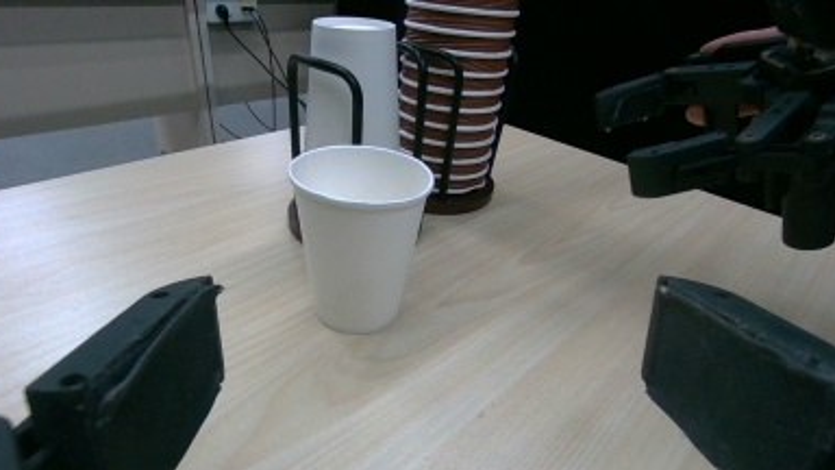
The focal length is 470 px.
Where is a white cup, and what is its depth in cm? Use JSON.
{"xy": [362, 183], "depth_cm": 28.0}
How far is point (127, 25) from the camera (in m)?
1.317
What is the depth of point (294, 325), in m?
0.278
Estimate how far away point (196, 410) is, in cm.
8.0
